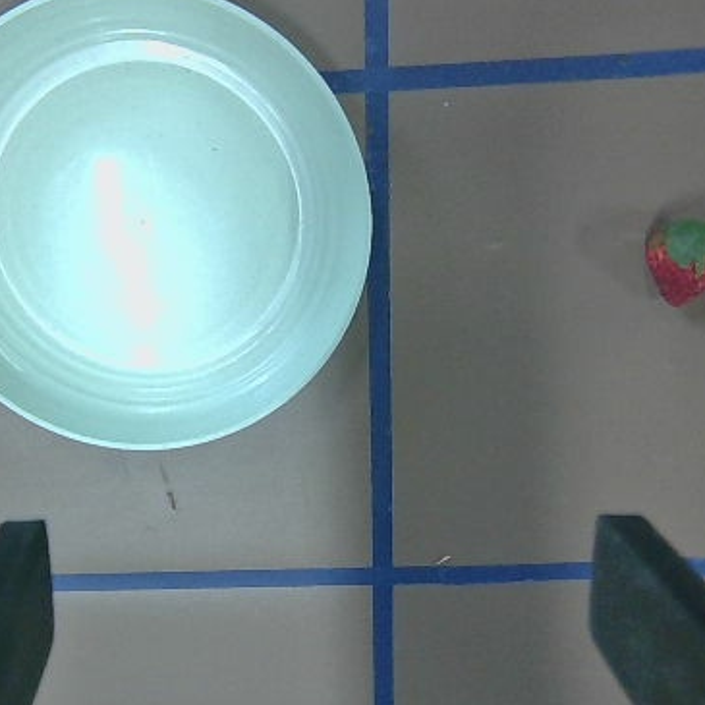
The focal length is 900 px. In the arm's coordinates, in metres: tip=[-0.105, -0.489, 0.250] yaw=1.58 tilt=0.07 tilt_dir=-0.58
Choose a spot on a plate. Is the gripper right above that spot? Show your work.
Plate: at (138, 211)
Going straight down, the gripper lands at: (314, 268)
Error right in the image ≈ -0.076 m
Error up in the image ≈ 0.024 m
Image right, in the arm's axes = (cos(yaw), sin(yaw)) = (cos(1.58), sin(1.58)) = (-0.009, 1.000)
Image up, in the arm's axes = (-sin(yaw), cos(yaw)) = (-1.000, -0.009)
Move = error right * image right + error up * image up = -0.076 * (-0.009, 1.000) + 0.024 * (-1.000, -0.009) = (-0.023, -0.076) m
Target = tip + move = (-0.105, -0.489) + (-0.023, -0.076) = (-0.128, -0.565) m
Distance to move = sqrt((-0.023)^2 + (-0.076)^2) = 0.079 m
Lined up (within 0.02 m)? 0.079 >= 0.02, so no
